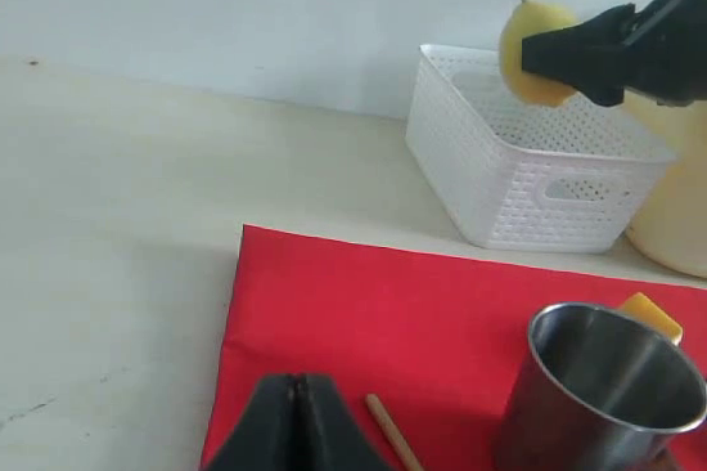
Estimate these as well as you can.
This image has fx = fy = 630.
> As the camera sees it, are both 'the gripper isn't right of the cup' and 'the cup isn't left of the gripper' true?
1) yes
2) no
1
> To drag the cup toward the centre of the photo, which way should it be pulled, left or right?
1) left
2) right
1
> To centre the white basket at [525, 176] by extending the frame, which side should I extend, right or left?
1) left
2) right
2
